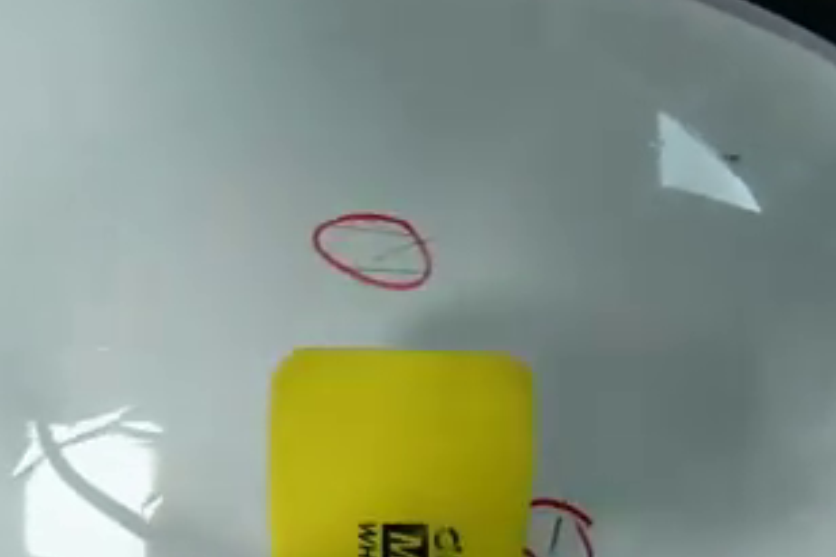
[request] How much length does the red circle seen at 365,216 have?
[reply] 36mm
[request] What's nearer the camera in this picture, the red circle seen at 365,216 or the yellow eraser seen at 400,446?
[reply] the yellow eraser
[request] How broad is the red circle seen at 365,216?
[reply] 24mm
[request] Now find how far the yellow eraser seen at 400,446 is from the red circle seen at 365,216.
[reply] 104mm
